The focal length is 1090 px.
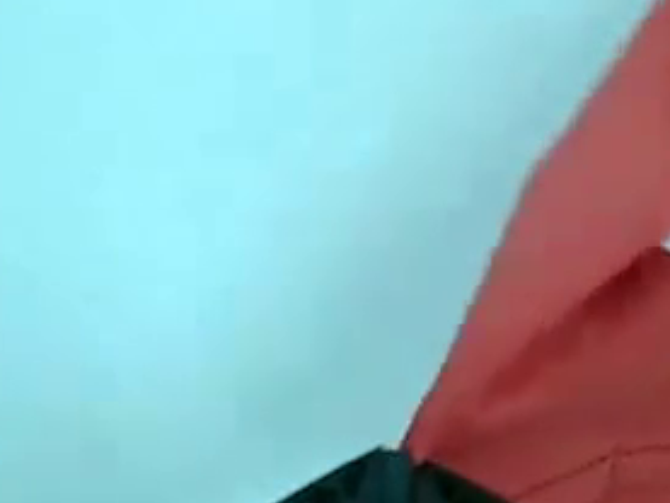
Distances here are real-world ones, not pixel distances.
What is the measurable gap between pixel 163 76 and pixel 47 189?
0.181ft

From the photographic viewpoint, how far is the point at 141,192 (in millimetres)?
351

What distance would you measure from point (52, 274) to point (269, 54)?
0.10m

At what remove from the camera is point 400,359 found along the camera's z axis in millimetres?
313

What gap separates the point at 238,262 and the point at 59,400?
0.08 metres

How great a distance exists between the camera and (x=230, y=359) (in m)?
0.34

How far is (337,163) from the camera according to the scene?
0.32m

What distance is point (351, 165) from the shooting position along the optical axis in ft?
1.05

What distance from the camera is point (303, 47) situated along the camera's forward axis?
1.075 feet

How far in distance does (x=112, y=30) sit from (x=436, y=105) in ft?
0.36

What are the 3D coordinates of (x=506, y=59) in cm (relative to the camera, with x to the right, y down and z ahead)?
(4.7, -5.3, 30.1)

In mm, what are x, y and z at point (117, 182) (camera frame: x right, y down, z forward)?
(-67, -21, 355)

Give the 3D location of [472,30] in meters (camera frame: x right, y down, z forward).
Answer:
(0.038, -0.061, 0.305)

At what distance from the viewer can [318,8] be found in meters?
0.33

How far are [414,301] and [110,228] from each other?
0.10 metres

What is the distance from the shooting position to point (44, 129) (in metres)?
0.37

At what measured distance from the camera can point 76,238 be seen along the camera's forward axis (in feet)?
1.19

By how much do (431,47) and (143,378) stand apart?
13.6 centimetres
